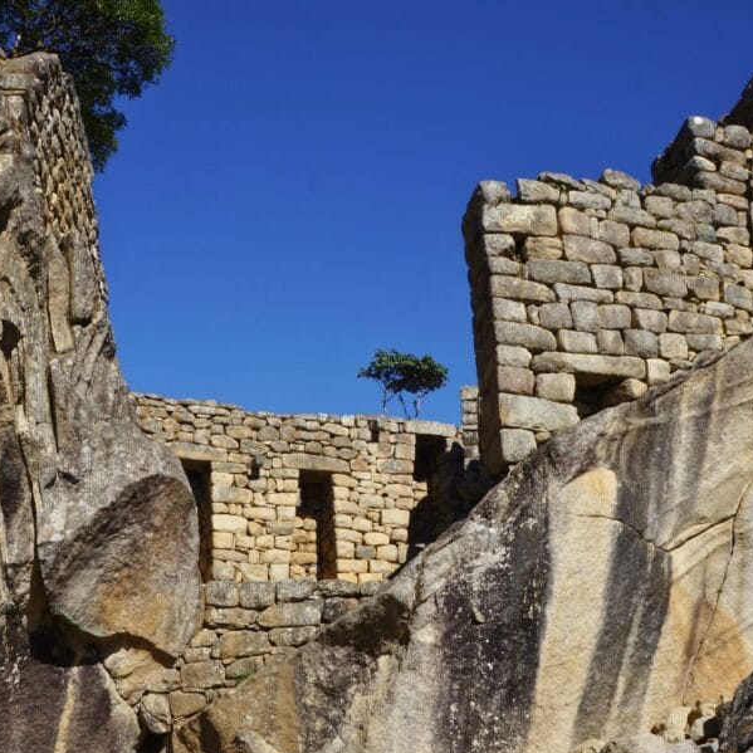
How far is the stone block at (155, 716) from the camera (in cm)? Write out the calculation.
Edge pixels: (156, 693), (156, 735)
Real size ≈ 27.1 cm
Size in pixels = 735 − 693 = 42 px
Focal length ≈ 1060 px
Distance = focal length × real size / size in pixels = 1060 × 27.1 / 42 = 684.0 cm
